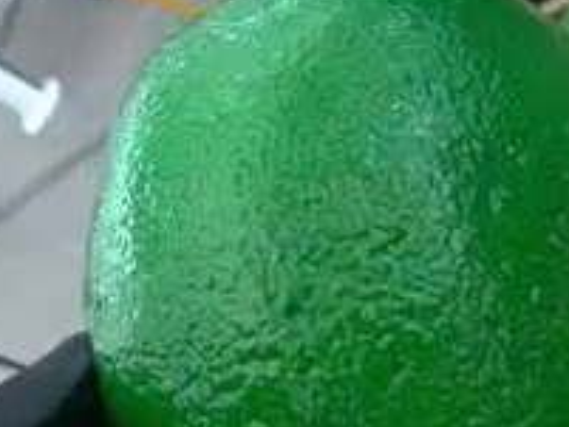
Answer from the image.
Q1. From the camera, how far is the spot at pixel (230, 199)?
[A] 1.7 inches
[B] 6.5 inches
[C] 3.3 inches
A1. C

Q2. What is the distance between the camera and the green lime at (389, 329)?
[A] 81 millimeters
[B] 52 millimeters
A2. A

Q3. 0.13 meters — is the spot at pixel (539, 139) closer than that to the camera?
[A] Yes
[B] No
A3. A

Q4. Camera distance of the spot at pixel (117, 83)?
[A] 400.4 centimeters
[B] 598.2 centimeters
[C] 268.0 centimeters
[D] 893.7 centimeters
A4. A

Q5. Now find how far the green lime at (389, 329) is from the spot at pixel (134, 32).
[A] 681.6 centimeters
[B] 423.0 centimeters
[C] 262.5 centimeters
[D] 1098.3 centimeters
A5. B

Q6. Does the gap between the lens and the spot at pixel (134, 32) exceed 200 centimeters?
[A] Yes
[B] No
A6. A

